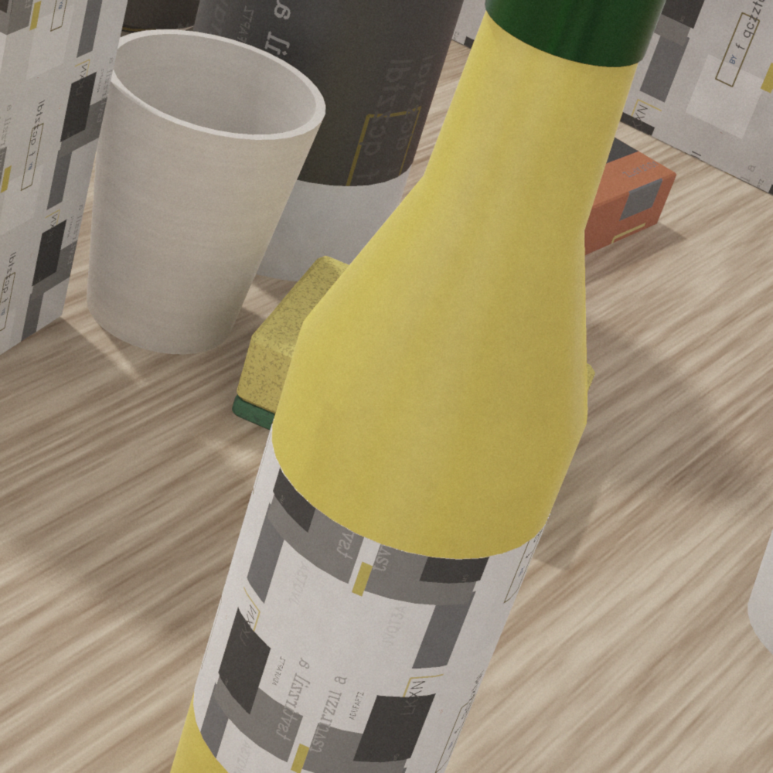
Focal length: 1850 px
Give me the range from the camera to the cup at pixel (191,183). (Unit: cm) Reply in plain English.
Around 55.4 cm.
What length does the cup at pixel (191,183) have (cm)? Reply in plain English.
Around 10.3 cm, longest side.
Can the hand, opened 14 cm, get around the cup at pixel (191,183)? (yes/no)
Yes.
